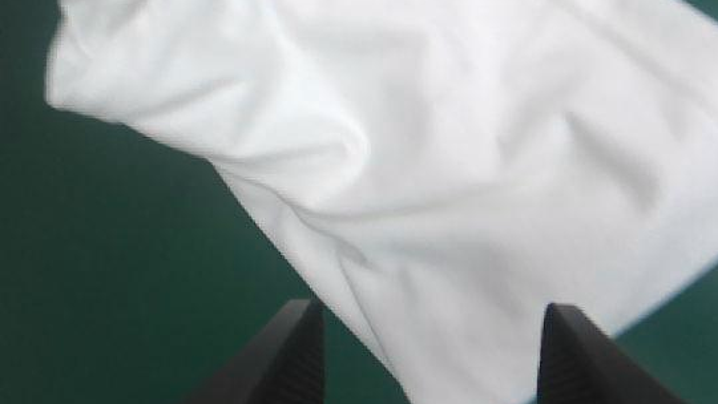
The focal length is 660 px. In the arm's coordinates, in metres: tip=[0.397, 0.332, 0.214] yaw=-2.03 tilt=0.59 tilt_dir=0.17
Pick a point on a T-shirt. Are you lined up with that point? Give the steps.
T-shirt: at (439, 142)
Going straight down, the gripper lands at: (553, 301)
Gap right in the image ≈ -0.044 m
Gap up in the image ≈ 0.060 m
Image right, in the arm's axes = (cos(yaw), sin(yaw)) = (cos(-2.03), sin(-2.03)) = (-0.443, -0.896)
Image up, in the arm's axes = (-sin(yaw), cos(yaw)) = (0.896, -0.443)
Move = gap right · image right + gap up · image up = -0.044 · (-0.443, -0.896) + 0.060 · (0.896, -0.443) = (0.073, 0.013) m
Target = tip + move = (0.397, 0.332) + (0.073, 0.013) = (0.470, 0.345) m
Length of the move = √(0.073² + 0.013²) = 0.074 m
Lined up (within 0.02 m)? 0.074 ≥ 0.02, so no
